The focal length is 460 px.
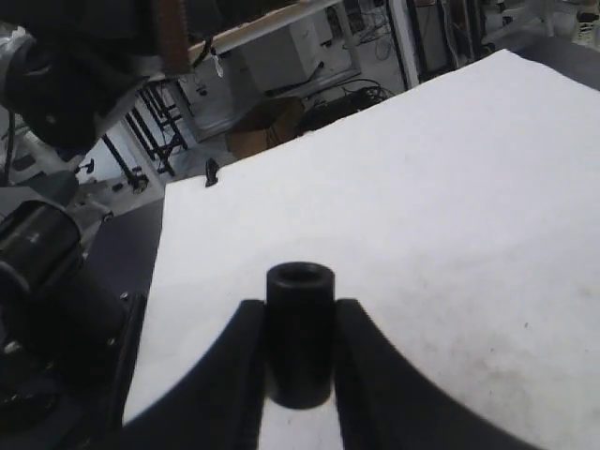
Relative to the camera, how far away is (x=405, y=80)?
213.5cm

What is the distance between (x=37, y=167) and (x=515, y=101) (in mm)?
2336

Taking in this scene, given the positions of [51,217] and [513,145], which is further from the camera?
[513,145]

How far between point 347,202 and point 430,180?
10.2 centimetres

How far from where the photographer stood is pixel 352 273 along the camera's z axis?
0.46 m

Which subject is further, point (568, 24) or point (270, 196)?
point (568, 24)

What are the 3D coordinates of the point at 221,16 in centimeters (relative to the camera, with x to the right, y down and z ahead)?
(-3.3, -7.9, 19.4)

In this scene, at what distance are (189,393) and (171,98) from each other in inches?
124.72

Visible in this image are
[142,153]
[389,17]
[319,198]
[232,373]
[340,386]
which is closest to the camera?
[232,373]

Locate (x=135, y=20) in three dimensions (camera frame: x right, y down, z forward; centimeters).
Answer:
(-6.2, -6.8, 17.2)

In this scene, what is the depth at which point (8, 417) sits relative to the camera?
44.6cm

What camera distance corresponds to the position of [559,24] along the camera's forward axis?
2.23 m

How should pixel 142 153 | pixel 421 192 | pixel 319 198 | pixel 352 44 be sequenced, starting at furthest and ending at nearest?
pixel 352 44 > pixel 142 153 > pixel 319 198 > pixel 421 192

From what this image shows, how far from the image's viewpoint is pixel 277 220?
59.0 cm

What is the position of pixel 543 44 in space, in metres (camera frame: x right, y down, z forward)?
(0.373, -0.244, 0.712)

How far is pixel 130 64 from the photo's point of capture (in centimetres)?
22.6

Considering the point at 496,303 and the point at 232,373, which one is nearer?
the point at 232,373

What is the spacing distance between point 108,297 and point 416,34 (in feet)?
5.95

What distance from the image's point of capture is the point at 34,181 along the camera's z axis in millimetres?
2294

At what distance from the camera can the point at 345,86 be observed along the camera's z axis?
2767 mm

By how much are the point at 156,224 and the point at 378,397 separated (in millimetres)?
673

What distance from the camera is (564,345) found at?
32.9 centimetres

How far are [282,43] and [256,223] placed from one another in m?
2.52
